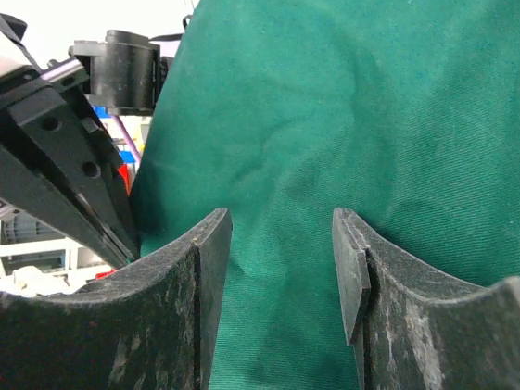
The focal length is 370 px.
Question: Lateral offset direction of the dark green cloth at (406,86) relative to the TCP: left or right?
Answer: Right.

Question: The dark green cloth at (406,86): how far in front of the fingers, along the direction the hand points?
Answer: Around 1.1 in.

